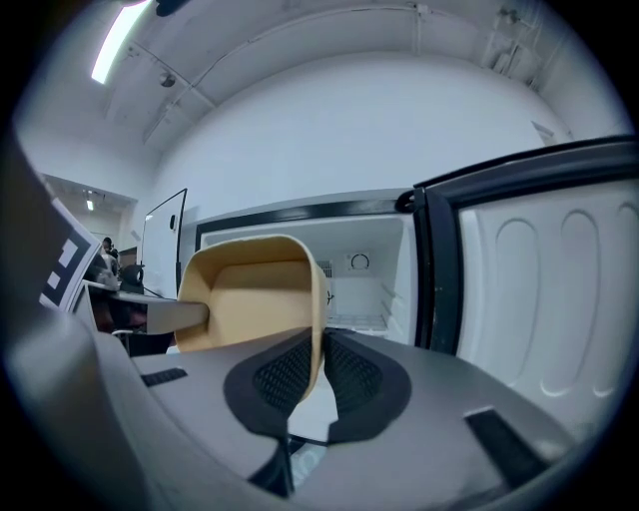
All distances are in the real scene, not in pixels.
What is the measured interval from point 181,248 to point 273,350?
1.475m

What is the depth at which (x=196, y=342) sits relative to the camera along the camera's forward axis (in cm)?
13.4

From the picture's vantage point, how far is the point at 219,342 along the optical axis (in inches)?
5.51

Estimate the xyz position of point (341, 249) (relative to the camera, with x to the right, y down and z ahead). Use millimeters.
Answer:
(58, -13, 402)

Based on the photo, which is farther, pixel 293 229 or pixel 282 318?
pixel 293 229

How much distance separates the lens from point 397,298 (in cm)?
21.8

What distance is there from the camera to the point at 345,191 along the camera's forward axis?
0.680 m

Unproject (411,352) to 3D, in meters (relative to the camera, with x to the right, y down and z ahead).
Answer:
(0.047, 0.051, 0.062)

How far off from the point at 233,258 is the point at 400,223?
20.7 centimetres

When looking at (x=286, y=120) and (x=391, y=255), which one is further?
(x=286, y=120)

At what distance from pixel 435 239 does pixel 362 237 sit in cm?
14.0

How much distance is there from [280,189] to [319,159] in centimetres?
26.8

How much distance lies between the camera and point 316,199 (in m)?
0.738

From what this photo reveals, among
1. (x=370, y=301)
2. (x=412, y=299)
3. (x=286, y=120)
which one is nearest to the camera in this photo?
(x=412, y=299)

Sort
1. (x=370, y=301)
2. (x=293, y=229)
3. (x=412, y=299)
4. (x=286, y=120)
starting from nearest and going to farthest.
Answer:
(x=412, y=299) → (x=293, y=229) → (x=370, y=301) → (x=286, y=120)

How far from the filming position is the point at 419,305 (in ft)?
0.502

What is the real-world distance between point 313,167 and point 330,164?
98 millimetres

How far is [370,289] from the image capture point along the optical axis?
37.4 centimetres

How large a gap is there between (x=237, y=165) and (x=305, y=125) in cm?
54.7

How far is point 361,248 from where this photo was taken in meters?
0.389

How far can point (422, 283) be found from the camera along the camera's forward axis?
0.146 metres

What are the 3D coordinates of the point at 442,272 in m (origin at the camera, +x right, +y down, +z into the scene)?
(0.110, 0.017, 0.114)
